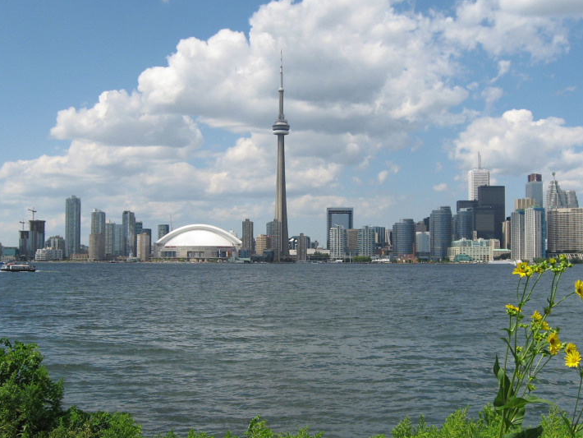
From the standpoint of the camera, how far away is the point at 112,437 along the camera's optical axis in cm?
732

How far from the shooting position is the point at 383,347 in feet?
79.3

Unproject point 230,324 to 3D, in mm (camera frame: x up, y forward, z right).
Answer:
(-6432, 34623, -3698)

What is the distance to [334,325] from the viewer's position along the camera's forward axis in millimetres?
32630

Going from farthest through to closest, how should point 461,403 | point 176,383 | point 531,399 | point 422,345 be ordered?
point 422,345 > point 176,383 > point 461,403 > point 531,399

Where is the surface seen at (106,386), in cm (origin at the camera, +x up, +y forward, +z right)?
(-491, 1674, -539)

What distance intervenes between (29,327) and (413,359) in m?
23.6

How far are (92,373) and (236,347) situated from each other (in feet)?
23.7

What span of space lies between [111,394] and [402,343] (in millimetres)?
13833

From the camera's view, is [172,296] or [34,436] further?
[172,296]

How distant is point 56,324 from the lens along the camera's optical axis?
116 ft

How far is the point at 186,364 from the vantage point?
20.5 meters

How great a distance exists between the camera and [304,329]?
103ft

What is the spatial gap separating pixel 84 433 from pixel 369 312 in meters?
34.9

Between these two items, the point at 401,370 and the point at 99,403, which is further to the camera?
the point at 401,370

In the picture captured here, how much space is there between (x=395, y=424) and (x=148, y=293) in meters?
58.8

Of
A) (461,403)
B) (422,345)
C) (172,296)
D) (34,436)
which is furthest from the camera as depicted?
(172,296)

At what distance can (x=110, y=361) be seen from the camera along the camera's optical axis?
21.1m

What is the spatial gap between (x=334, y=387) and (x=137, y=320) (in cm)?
2335

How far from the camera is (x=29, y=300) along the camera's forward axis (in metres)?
57.2

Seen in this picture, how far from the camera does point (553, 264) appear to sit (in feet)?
13.0

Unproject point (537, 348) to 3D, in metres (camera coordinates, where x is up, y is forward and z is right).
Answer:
(-0.91, 3.87, 1.72)
